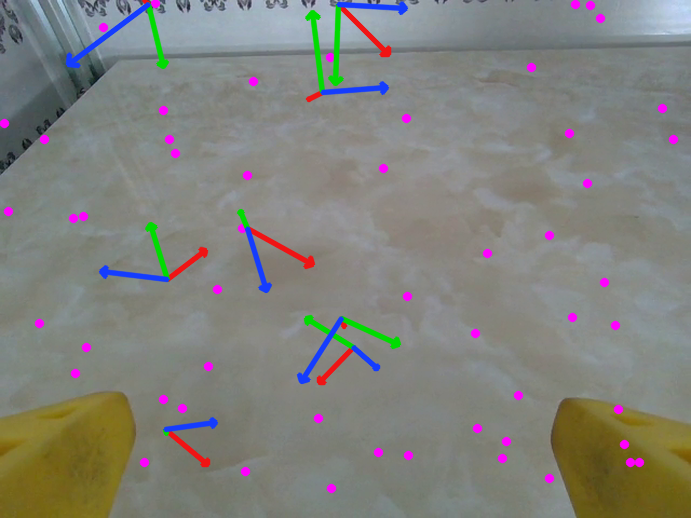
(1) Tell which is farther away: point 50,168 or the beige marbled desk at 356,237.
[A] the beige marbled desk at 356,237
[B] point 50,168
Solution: [B]
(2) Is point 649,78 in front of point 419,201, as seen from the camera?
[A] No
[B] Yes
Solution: [A]
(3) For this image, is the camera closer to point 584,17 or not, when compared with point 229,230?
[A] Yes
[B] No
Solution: [B]
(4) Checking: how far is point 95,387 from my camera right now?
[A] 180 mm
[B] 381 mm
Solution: [A]
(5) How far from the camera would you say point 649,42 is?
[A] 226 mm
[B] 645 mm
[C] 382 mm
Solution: [C]
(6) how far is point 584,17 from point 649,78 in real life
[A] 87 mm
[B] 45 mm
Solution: [A]
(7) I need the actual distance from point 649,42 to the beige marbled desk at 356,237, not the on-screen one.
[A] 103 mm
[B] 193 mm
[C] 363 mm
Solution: [C]
